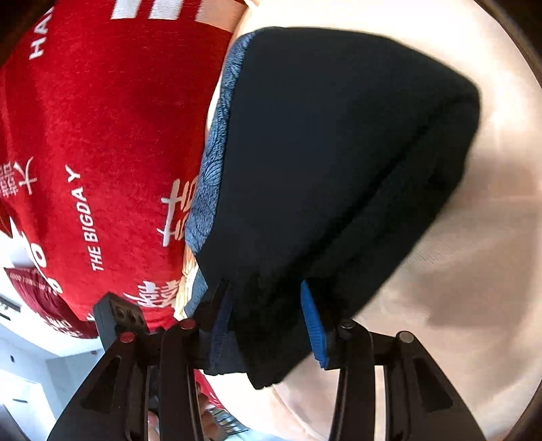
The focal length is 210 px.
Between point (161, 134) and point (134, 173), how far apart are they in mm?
70

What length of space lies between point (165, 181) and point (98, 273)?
36.4cm

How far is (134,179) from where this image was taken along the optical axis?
0.237 meters

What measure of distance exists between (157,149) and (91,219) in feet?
0.690

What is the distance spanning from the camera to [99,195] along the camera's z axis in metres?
0.243

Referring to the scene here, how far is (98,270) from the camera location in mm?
382

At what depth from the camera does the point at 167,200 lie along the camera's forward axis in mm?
277

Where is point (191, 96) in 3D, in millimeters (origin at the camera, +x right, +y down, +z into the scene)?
(-83, -148, 184)

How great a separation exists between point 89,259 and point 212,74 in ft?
1.517

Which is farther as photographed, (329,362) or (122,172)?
(122,172)

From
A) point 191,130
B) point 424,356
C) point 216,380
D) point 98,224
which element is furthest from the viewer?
point 216,380

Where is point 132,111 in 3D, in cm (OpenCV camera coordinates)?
(-14.6, -13.0, 16.5)

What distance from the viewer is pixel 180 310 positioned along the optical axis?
0.577m

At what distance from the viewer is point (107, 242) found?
1.061 feet

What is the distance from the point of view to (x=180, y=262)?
42.4 cm

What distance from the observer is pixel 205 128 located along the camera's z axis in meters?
0.228

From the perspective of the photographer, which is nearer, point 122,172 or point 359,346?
point 359,346
